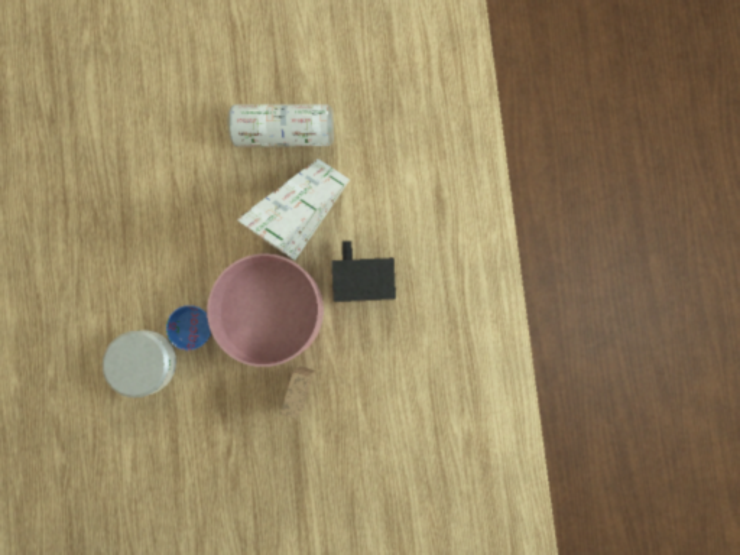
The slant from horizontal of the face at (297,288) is 0°.
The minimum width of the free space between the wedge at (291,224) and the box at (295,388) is 6 in.
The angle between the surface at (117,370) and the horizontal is 0°.
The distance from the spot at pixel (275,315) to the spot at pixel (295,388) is 5 in.
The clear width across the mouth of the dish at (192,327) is 2 in.
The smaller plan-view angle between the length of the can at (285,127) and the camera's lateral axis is 0°.
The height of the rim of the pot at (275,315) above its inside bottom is 2 in.
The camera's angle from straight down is 4°.
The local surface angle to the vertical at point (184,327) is 88°.
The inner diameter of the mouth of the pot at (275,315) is 5 in.
